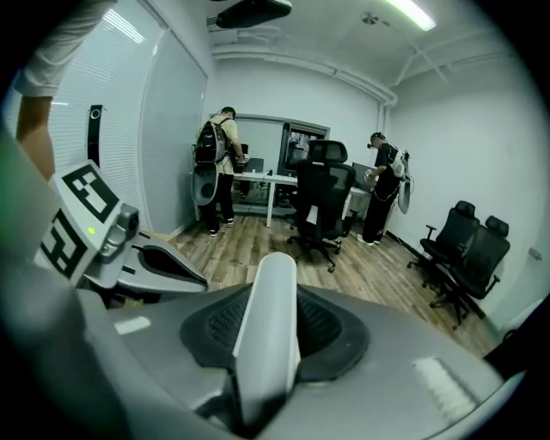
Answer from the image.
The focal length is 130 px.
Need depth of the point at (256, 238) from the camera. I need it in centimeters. 168.4
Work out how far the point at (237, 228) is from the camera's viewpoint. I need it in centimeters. 188.8
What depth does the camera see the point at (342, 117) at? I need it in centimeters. 194.5
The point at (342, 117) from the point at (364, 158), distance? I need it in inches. 37.5
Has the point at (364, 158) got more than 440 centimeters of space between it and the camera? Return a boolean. false
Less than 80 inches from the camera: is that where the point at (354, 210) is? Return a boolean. true
